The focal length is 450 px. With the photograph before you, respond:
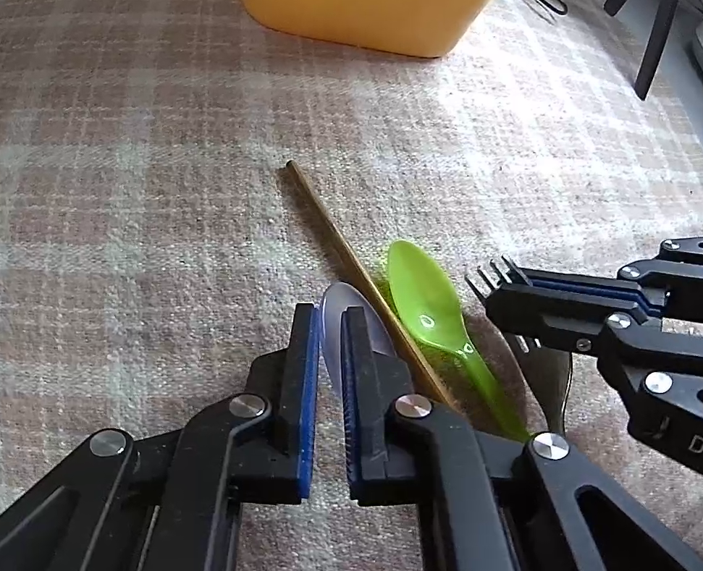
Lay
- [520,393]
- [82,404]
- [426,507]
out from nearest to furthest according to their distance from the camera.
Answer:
[426,507], [82,404], [520,393]

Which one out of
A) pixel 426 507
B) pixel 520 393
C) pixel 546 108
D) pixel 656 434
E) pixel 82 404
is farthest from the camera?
pixel 546 108

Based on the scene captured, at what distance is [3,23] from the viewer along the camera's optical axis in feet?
0.435

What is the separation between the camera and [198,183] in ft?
0.472

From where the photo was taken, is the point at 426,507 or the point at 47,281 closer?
the point at 426,507

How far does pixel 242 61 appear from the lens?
0.168 metres

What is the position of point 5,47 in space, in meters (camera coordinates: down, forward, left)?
(-0.097, 0.131, 0.153)

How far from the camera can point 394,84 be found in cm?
19.1

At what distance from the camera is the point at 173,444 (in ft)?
0.245

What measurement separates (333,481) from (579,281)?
0.100 m

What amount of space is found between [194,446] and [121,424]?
0.193 feet

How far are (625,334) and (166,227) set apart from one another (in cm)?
14.3

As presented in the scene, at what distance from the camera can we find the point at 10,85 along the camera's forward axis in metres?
0.128

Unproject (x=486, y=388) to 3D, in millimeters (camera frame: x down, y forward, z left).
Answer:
(38, 150, -47)

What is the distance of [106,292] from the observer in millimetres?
122

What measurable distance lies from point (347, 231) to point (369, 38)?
10.0 centimetres

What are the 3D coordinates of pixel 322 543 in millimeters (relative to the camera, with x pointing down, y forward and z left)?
(79, 119, 7)

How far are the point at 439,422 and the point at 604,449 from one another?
134 millimetres

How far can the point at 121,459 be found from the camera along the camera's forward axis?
0.212ft

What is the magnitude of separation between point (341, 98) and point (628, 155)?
19.8 centimetres

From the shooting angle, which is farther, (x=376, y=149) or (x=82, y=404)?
(x=376, y=149)

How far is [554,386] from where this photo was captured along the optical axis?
151 mm

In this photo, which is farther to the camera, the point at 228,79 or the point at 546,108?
the point at 546,108
